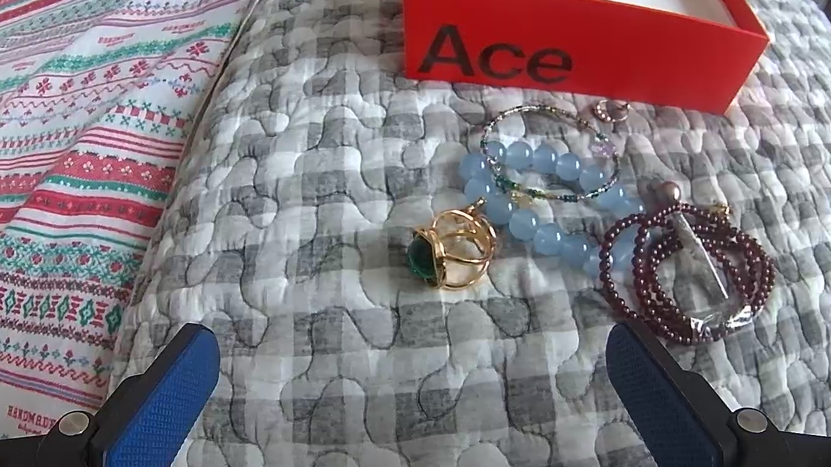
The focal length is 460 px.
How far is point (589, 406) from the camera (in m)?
0.132
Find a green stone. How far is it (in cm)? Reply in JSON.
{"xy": [418, 251], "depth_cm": 15.4}
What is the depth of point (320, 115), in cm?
20.8
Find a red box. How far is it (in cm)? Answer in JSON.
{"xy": [491, 34], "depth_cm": 19.1}
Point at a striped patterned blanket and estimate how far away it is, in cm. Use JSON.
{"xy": [66, 76], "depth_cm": 30.4}
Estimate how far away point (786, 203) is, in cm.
17.5
